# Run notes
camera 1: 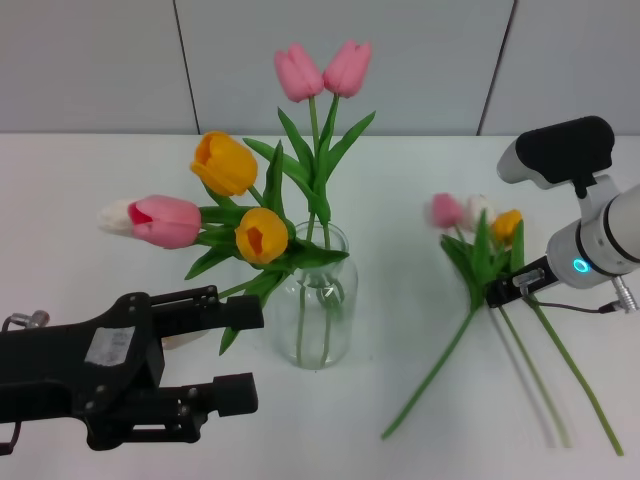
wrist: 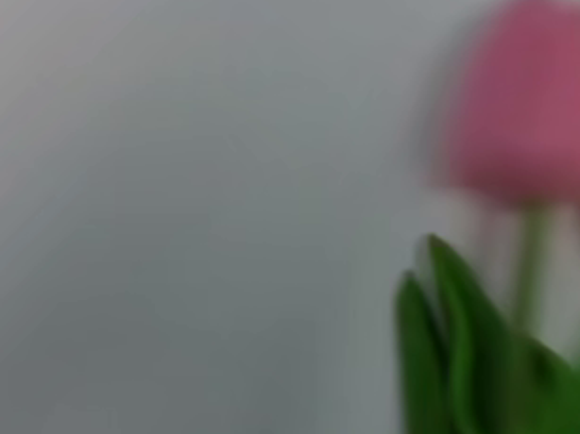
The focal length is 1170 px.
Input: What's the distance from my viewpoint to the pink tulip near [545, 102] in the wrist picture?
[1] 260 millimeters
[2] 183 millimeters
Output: 1
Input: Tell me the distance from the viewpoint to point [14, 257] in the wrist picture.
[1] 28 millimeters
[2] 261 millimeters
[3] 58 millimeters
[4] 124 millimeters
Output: 2
